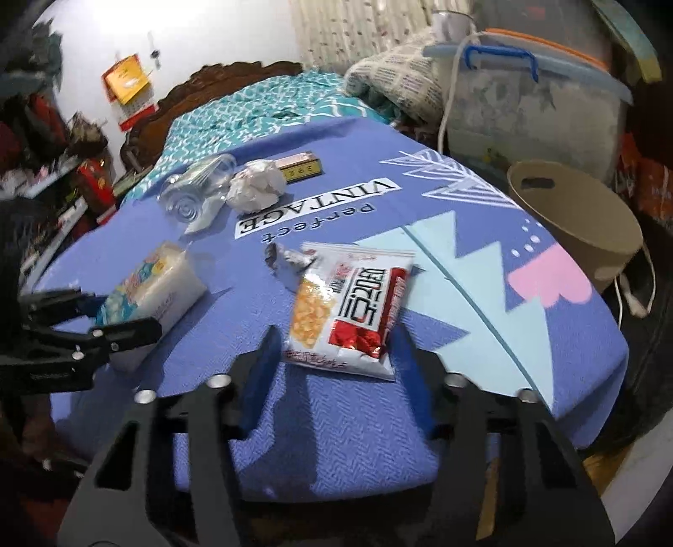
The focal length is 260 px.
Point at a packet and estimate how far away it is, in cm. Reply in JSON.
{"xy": [351, 291], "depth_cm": 12.7}
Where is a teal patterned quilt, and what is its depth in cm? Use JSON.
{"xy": [321, 88], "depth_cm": 149.4}
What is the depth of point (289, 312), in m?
0.156
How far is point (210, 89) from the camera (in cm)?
159.6
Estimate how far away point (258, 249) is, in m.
0.214
